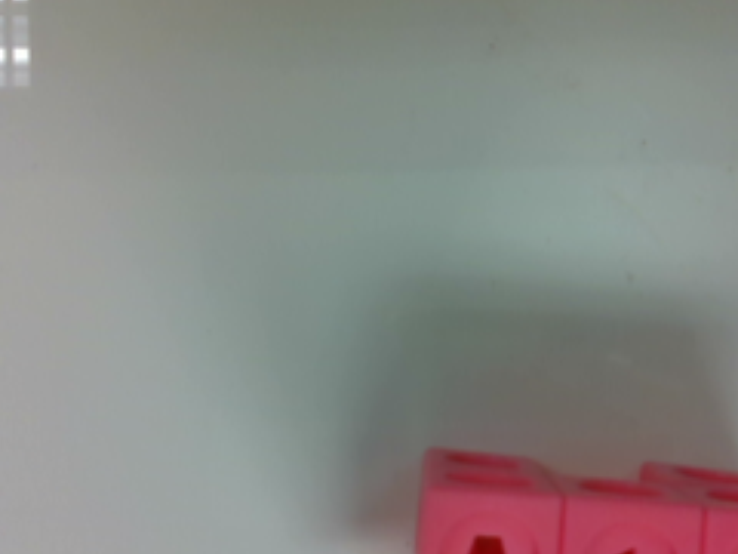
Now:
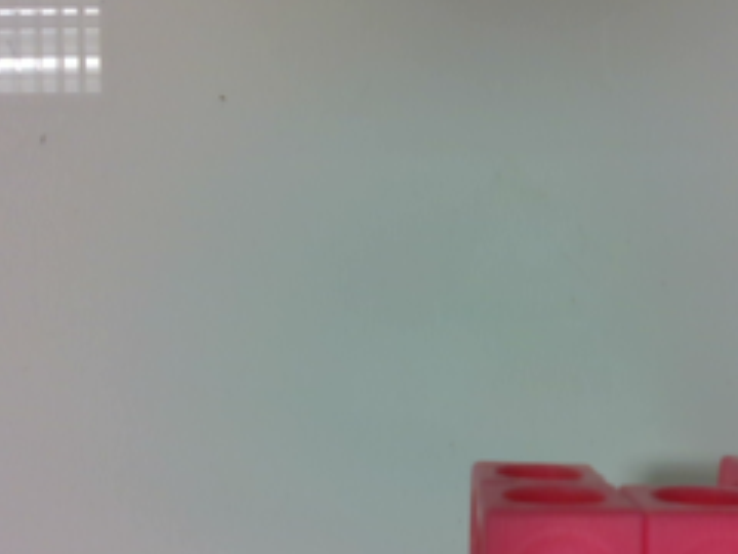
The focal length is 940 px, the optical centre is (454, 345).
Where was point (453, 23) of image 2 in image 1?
out of view
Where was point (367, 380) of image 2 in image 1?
[248, 433]
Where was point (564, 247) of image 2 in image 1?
[614, 178]
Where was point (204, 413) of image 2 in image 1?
out of view
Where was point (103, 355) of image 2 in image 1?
out of view
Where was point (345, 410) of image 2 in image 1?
[208, 492]
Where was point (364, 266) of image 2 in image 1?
[238, 217]
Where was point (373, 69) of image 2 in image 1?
out of view
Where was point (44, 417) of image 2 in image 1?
out of view
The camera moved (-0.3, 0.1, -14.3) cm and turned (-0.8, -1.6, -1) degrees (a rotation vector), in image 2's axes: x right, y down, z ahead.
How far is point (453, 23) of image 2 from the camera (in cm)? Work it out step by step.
Match in image 1: out of view, so can't triangulate
Depth ≈ 30.3 cm
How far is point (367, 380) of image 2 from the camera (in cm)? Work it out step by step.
Match in image 1: (248, 433)
Lens distortion: small
With the camera's turn undone = (248, 433) rotated by (0.8, 1.6, 1) degrees = (274, 416)
Parallax in x = 274 - 367 = -93 px
Pixels from centre = 274 - 454 = -180 px
Depth = (focal length * move right - pixels from centre * move ahead) / parallax = (940 * (-0.3) - (-180) * (-14.3)) / (-93) = (-282 - 2574) / (-93) = -2856 / (-93) = 30.7 cm
